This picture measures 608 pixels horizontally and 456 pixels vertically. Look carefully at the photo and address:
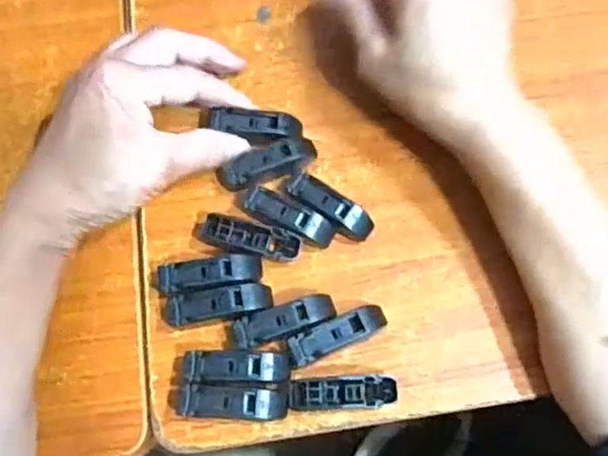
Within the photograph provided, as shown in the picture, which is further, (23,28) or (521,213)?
(23,28)

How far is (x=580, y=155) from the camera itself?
37.3 cm

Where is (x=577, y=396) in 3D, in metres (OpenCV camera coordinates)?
(0.136, 0.084, 0.304)

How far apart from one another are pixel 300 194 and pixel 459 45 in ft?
0.387

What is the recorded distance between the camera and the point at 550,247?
12.03 inches

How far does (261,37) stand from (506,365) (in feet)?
0.834

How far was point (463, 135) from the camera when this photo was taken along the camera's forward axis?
0.321 metres

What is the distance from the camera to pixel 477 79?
0.319 metres

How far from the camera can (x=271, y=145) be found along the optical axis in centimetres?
36.8

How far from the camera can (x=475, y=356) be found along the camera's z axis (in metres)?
0.339

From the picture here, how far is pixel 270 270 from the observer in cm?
35.4

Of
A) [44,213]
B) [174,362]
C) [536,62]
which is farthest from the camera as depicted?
[536,62]

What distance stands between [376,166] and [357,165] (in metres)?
0.012

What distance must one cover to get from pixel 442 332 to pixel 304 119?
0.505ft

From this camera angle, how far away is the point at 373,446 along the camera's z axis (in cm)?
46.6

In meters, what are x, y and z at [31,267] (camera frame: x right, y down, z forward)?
(-0.132, 0.019, 0.310)

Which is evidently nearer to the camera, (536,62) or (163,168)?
(163,168)

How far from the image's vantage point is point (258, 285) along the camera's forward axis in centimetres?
34.8

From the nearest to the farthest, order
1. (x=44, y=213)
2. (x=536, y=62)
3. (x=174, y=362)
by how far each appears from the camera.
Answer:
(x=44, y=213) → (x=174, y=362) → (x=536, y=62)

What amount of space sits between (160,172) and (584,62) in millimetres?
277

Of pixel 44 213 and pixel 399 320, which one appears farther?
pixel 399 320

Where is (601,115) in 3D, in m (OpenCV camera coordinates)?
(0.187, -0.071, 0.383)

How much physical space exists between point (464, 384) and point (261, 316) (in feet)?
0.381
